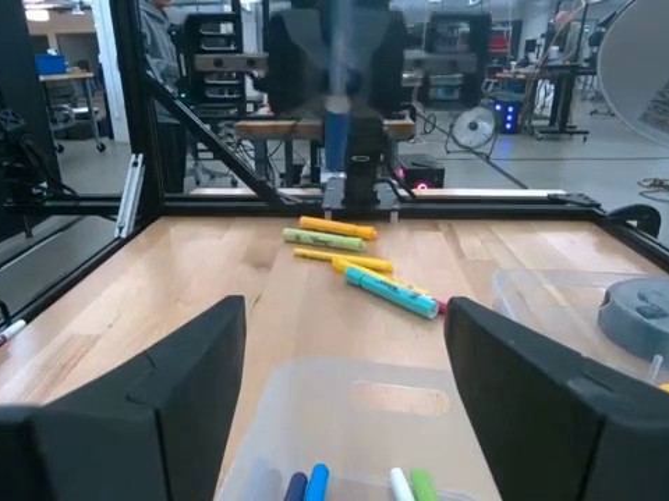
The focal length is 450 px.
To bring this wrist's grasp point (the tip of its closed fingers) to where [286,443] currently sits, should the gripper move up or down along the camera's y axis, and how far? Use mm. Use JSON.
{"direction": "down", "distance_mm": 118}

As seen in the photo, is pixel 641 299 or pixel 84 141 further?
pixel 84 141

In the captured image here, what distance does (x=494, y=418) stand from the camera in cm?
8.7

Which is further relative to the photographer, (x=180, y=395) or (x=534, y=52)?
(x=534, y=52)

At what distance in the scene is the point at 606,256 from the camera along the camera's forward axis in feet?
2.006

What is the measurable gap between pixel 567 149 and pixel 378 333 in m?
4.058

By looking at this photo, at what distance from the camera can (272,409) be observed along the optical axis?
34.6cm

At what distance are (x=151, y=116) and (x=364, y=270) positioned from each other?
446 mm

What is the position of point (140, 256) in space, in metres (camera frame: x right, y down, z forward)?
(-0.275, 0.009, 0.613)

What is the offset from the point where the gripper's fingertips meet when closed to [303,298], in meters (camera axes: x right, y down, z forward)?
(-0.037, 0.036, 0.397)

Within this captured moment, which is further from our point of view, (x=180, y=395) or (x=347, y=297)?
(x=347, y=297)

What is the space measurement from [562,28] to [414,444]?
415.4cm

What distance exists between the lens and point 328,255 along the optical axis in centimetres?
59.6

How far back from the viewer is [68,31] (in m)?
3.208

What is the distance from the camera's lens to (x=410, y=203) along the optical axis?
0.757 m

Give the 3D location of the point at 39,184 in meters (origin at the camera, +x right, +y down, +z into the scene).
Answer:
(-0.563, -0.126, 0.809)

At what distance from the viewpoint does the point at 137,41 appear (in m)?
0.666

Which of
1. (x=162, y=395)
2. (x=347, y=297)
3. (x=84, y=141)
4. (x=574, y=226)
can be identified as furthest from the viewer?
(x=84, y=141)

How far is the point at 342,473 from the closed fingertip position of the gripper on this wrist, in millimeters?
226

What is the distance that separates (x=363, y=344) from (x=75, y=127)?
376.6cm

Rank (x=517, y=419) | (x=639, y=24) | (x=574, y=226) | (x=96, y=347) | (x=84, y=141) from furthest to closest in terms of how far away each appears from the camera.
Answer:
(x=84, y=141) → (x=574, y=226) → (x=96, y=347) → (x=639, y=24) → (x=517, y=419)

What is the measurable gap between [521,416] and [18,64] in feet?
9.804

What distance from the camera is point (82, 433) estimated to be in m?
0.040

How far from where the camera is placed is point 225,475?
289mm

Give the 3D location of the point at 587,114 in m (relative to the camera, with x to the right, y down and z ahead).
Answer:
(2.069, -1.119, 3.892)

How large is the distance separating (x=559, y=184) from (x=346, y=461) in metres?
3.234

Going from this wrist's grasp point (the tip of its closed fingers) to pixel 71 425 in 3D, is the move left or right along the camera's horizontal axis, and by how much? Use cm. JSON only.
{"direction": "left", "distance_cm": 2.4}
